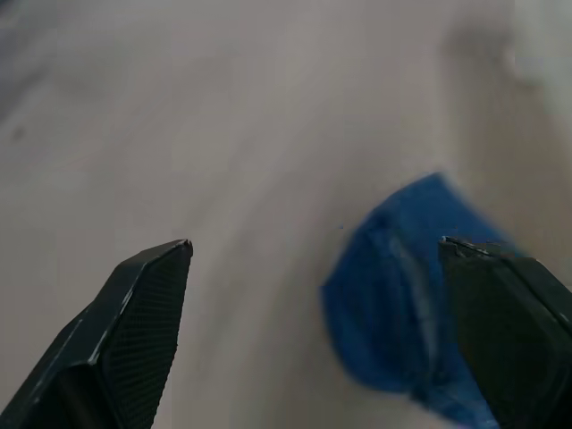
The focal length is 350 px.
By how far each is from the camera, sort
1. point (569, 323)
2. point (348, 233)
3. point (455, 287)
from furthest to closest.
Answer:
point (348, 233) > point (455, 287) > point (569, 323)

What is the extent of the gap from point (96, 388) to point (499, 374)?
7.6 centimetres

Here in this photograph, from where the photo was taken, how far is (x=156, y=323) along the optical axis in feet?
0.24

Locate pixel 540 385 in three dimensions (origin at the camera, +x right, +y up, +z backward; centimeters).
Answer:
(4.5, -3.0, -6.0)

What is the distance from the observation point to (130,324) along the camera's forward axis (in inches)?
2.54

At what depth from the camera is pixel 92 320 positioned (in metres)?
0.06

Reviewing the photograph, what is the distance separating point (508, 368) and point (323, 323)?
9.6 cm

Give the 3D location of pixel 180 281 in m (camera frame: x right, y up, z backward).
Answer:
(-0.026, -0.017, -0.091)

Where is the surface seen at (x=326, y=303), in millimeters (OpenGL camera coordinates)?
(21, -42, -164)

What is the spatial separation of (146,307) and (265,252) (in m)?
0.11

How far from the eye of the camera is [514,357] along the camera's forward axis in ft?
0.22

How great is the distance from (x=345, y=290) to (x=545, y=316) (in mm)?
109

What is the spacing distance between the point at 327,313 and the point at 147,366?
105 millimetres

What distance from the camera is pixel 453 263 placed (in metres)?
0.09

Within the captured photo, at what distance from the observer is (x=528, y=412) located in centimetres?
6.3

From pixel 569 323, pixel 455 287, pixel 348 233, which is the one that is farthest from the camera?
pixel 348 233

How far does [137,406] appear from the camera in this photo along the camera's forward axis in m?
0.07

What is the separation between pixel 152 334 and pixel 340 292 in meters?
0.11

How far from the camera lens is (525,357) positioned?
0.06m

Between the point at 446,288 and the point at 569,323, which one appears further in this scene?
the point at 446,288

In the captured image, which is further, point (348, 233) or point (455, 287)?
point (348, 233)

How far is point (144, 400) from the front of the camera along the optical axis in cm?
6.7
